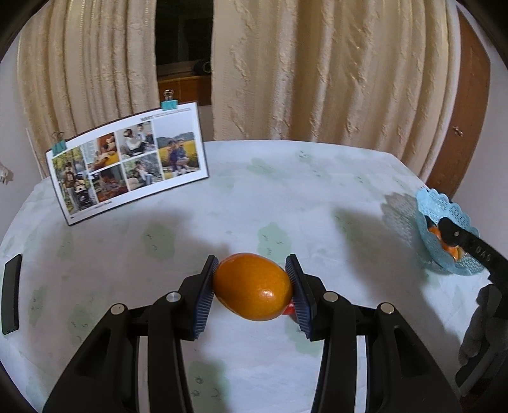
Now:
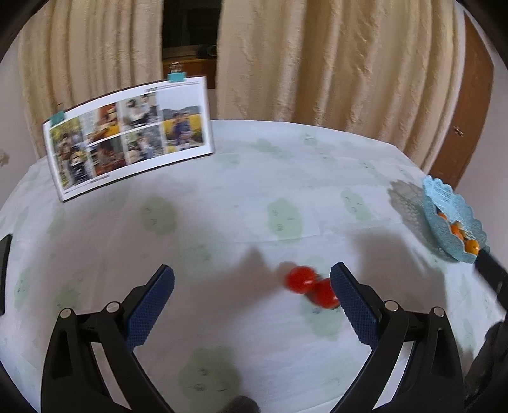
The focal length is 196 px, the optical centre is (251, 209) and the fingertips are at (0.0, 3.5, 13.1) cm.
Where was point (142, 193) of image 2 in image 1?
[143, 219]
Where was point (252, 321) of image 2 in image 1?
[242, 338]
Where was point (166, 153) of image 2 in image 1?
[164, 179]
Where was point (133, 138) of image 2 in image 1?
[131, 166]
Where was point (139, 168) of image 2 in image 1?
[139, 194]
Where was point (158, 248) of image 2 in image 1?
[160, 273]
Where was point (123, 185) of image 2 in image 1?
[125, 210]
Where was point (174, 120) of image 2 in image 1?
[169, 148]
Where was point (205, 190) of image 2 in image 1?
[201, 215]
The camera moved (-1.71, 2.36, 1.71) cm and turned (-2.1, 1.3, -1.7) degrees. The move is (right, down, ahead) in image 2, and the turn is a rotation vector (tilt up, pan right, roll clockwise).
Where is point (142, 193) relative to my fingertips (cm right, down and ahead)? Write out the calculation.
Same point in image 1: (143, 219)
Lens distortion: too large to triangulate
Estimated depth ≈ 24.7 cm
Right of the camera ≈ -15.6 cm
Down from the camera ≈ -2.3 cm
From the fingertips = (right, down, depth) - fingertips = (-15.6, -2.3, 24.7) - (0.0, 3.5, 13.1) = (-15.6, -5.8, 11.6) cm
Between the fingers? no
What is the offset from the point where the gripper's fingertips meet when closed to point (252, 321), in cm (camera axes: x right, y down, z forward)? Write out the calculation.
Same point in image 1: (242, 338)
Lens distortion: too large to triangulate
Estimated depth ≈ 14.6 cm
Right of the camera ≈ 0.1 cm
Down from the camera ≈ 9.4 cm
From the fingertips = (right, down, depth) - fingertips = (0.1, 9.4, 14.6) - (0.0, 3.5, 13.1) = (0.1, 5.9, 1.5) cm
Between the fingers? no
